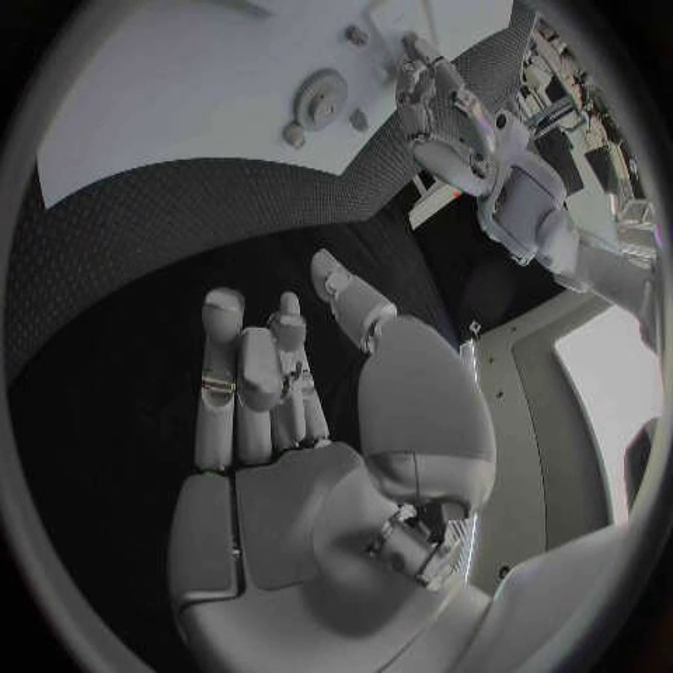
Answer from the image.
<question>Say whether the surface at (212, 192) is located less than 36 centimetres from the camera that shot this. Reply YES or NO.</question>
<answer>YES</answer>
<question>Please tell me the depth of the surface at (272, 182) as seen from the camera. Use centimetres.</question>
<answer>22 centimetres from the camera.</answer>
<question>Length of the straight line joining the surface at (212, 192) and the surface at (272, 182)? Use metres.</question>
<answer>Somewhere around 0.09 metres.</answer>
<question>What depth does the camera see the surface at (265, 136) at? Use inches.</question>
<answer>Roughly 6 inches.</answer>
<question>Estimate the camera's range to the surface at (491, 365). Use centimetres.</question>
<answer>Its depth is about 211 centimetres.</answer>
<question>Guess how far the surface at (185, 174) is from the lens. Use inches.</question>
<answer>It's 5 inches away.</answer>
